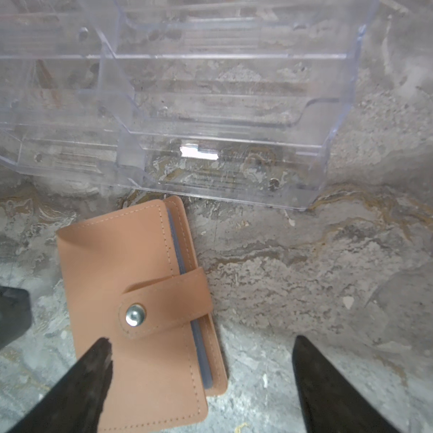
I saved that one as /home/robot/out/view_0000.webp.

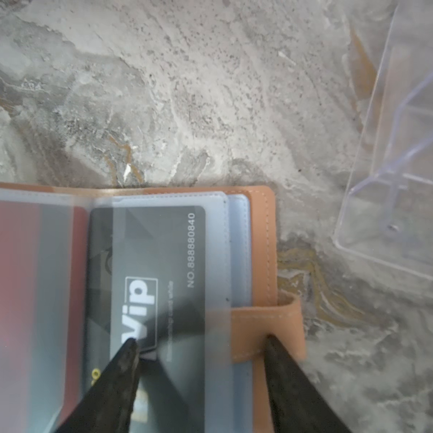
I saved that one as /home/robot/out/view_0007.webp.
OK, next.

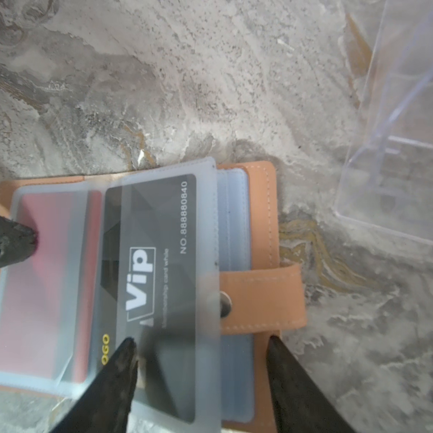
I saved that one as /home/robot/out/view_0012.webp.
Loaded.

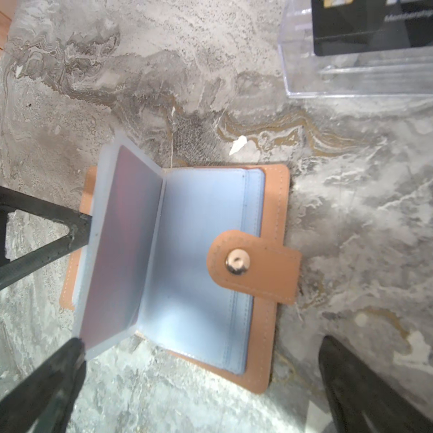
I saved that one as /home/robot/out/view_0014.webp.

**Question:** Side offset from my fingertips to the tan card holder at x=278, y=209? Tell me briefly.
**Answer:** From here, 3.6 cm right.

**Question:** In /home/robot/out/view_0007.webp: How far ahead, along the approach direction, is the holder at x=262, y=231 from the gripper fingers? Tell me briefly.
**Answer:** About 2.6 cm, forward only.

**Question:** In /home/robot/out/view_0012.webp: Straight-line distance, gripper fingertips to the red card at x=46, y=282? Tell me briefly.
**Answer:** Around 8.8 cm to the red card at x=46, y=282.

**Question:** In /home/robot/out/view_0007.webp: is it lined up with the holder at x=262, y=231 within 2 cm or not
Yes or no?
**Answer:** No.

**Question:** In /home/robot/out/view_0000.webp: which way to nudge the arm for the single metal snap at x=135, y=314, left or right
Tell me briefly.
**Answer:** Left, I think.

